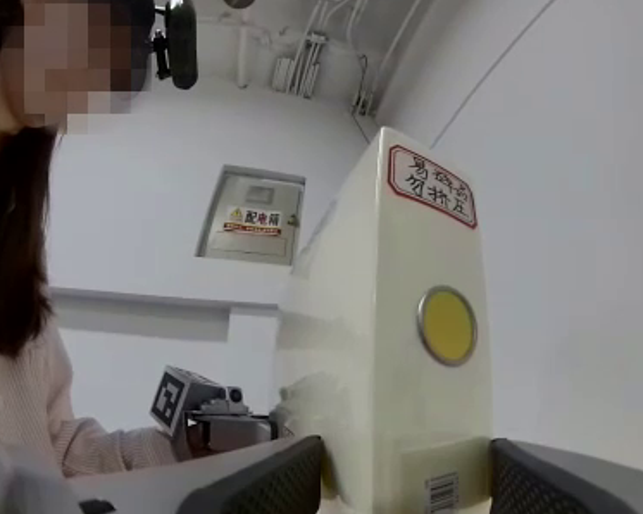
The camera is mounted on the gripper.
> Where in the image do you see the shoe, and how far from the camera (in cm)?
no shoe in view
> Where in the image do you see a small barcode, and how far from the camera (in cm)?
(440, 490), 6.2 centimetres
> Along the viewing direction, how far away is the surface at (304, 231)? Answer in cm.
128.3
